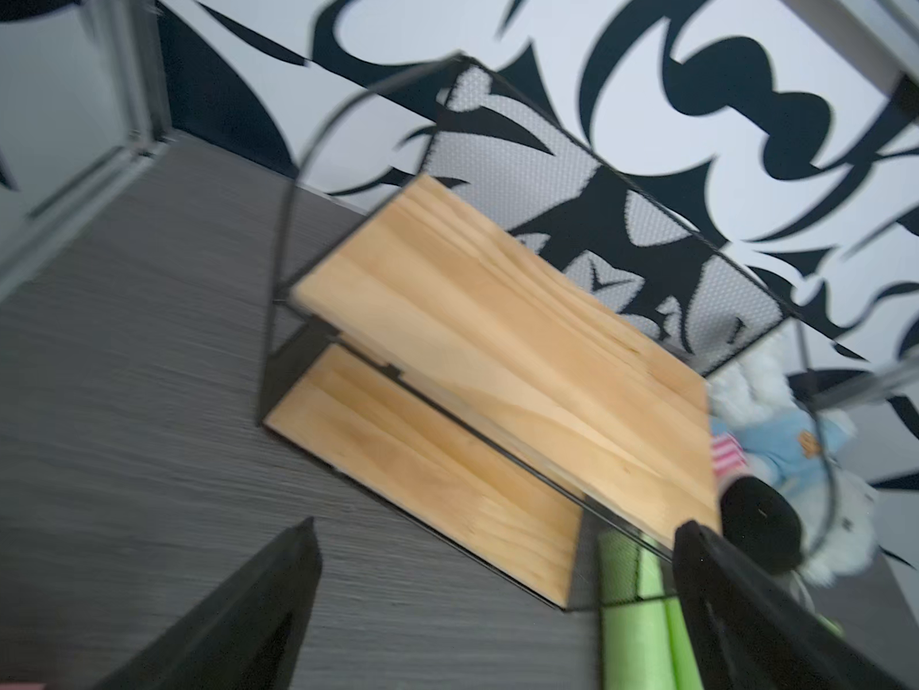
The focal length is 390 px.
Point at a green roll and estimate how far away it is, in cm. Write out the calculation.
Position in the image: (637, 662)
Endpoints: (602, 612), (665, 610)
Apparent size = sqrt((665 - 602)**2 + (612 - 610)**2) = 63 px
Physical size ~ 5.3 cm
Depth = focal length * physical size / apparent size = 390 * 5.3 / 63 = 32.8 cm
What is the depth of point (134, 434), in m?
0.269
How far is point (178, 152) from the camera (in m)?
0.422
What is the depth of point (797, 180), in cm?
47.0
